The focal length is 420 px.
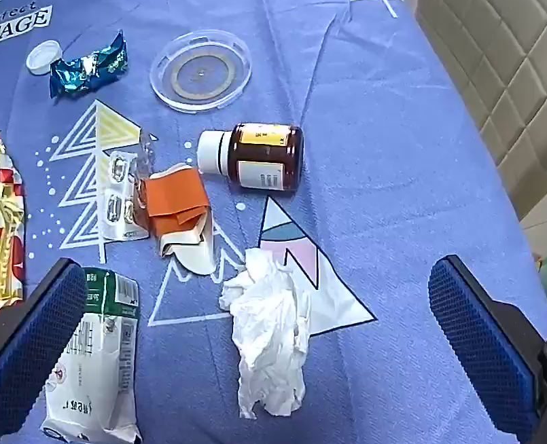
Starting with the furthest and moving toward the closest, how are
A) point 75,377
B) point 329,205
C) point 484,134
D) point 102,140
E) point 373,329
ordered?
point 484,134, point 102,140, point 329,205, point 373,329, point 75,377

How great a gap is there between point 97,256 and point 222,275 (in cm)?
9.4

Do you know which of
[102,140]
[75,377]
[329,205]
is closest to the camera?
[75,377]

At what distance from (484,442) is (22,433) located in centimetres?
31.4

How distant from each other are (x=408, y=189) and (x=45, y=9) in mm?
447

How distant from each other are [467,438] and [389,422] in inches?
2.25

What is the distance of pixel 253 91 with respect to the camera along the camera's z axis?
0.34 metres

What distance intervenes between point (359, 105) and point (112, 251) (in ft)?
0.73

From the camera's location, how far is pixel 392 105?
32.5cm

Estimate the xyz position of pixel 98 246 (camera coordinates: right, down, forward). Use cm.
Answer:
(-12.8, 2.2, 29.1)

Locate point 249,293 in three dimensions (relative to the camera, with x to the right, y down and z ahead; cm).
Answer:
(-1.4, 4.2, 24.0)

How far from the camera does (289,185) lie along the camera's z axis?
0.28 meters

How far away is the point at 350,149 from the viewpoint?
0.31m

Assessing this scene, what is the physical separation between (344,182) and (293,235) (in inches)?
2.16

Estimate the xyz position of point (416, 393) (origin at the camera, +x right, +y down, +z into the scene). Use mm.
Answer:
(91, 114, 245)

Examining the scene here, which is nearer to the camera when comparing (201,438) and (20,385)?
(20,385)

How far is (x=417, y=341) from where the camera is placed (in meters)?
0.26

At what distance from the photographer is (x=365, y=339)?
26.0cm

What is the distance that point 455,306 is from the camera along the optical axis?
102 mm

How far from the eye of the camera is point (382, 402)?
9.63 inches

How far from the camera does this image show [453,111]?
323mm

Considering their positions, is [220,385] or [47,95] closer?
[220,385]

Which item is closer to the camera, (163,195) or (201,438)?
(201,438)
